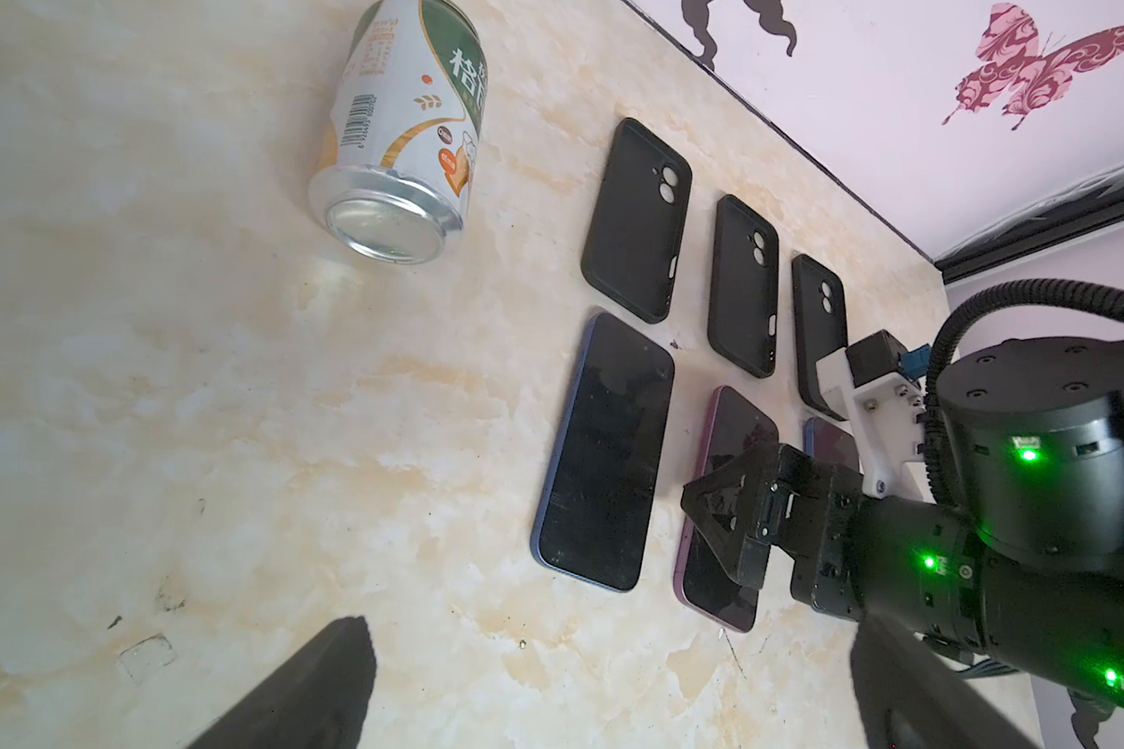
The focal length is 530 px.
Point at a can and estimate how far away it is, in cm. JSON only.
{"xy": [389, 185], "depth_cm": 21.4}
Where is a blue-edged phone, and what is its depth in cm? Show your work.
Location: (588, 538)
Opposite edges: (579, 578), (642, 335)
Size in pixels = √((642 - 579)² + (578 - 335)²) = 251 px
True size ≈ 14.5 cm
Distance from the camera = focal length × true size / size in pixels = 530 × 14.5 / 251 = 30.6 cm
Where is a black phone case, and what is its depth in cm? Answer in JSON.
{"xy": [630, 257], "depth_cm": 37.4}
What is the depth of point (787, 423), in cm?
44.6
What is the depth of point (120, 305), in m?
0.197
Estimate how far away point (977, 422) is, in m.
0.179
